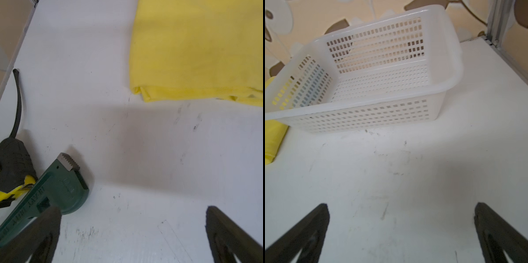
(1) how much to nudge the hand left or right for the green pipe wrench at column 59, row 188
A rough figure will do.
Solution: left: 85 mm
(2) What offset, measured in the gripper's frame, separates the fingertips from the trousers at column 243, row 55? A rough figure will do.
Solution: right: 129 mm, then up: 83 mm, then forward: 129 mm
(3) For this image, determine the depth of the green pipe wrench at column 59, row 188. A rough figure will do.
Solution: 170 mm
